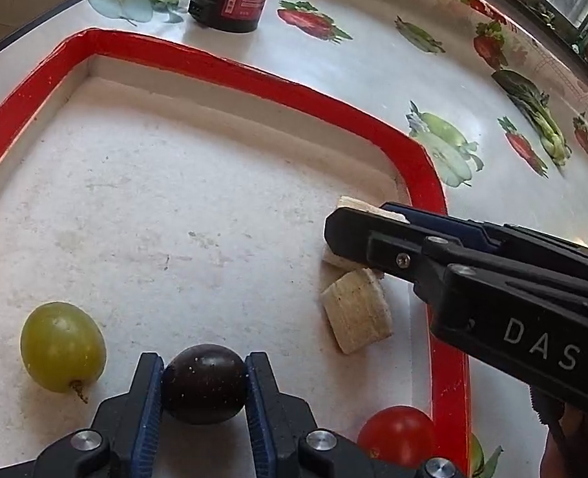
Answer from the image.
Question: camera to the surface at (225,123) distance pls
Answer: 204 mm

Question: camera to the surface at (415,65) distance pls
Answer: 386 mm

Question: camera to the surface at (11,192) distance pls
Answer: 132 mm

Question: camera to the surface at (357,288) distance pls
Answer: 148 mm

